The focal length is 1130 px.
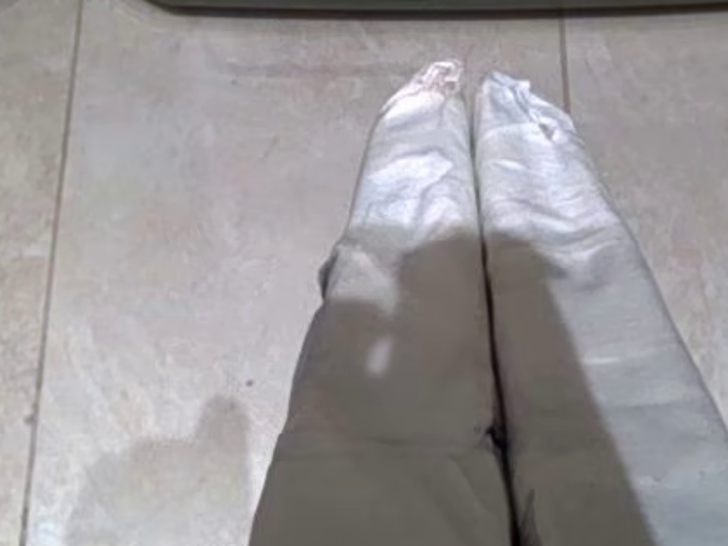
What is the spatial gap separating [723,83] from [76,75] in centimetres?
43.8

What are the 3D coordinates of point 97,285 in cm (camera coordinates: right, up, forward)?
(-16.9, -0.6, 72.8)

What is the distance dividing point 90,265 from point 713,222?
1.316ft

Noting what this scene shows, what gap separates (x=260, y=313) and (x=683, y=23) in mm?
352

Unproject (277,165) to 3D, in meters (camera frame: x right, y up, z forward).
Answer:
(-0.058, 0.073, 0.751)

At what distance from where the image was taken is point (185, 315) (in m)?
0.723

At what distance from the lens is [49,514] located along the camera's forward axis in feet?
2.264

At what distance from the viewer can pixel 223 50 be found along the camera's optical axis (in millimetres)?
775

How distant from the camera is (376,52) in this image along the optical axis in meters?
0.773

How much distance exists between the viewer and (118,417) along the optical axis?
706 millimetres

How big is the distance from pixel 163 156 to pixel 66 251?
8.8 centimetres

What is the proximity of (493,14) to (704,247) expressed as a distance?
21.0 centimetres

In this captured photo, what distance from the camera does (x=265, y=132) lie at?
2.485ft

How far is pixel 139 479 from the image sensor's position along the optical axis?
2.283 feet

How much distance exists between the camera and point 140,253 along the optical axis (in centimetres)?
73.4

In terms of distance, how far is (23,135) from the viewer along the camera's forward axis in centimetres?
75.5

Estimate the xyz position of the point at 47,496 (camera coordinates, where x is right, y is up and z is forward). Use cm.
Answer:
(-18.9, -13.2, 69.3)
